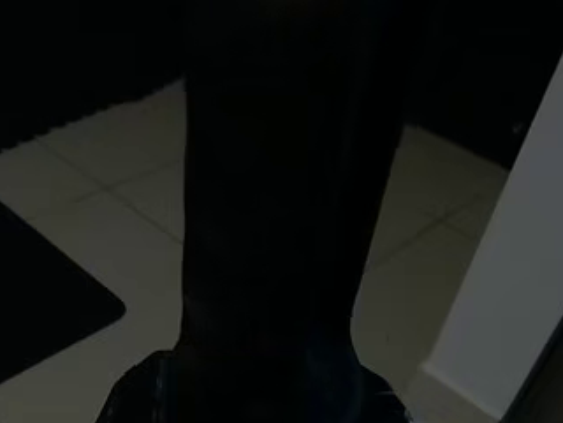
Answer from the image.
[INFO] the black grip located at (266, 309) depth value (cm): 6.9
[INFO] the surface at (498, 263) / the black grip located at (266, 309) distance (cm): 93.4
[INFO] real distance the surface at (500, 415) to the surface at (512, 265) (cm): 22.6
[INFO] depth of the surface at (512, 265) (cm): 94.6
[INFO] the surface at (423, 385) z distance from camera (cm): 108.3
